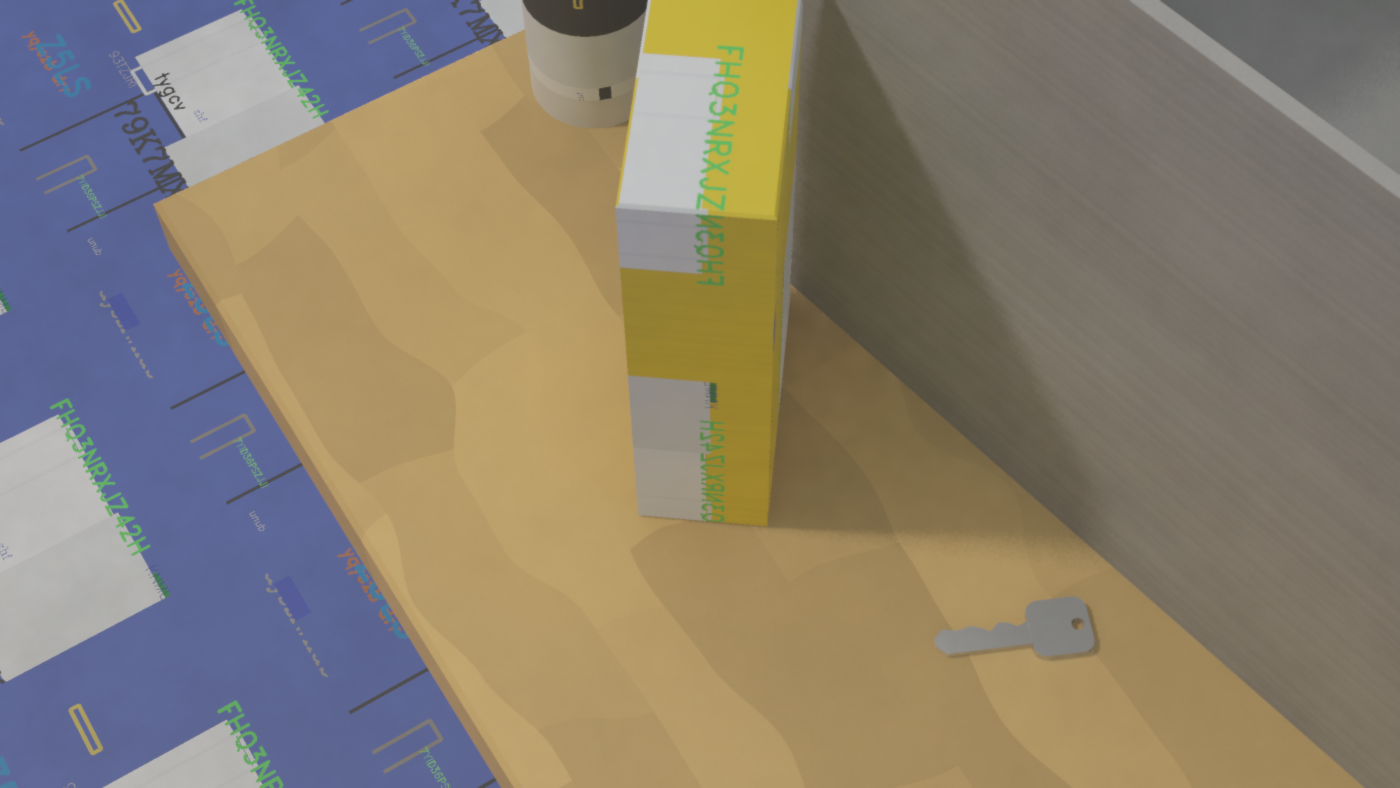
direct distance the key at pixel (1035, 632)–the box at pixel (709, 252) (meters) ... 0.174
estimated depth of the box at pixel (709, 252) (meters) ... 0.544
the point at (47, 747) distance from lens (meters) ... 1.344
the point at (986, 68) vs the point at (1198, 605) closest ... point at (986, 68)
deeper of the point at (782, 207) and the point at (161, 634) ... point at (161, 634)
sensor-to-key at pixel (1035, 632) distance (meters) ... 0.640
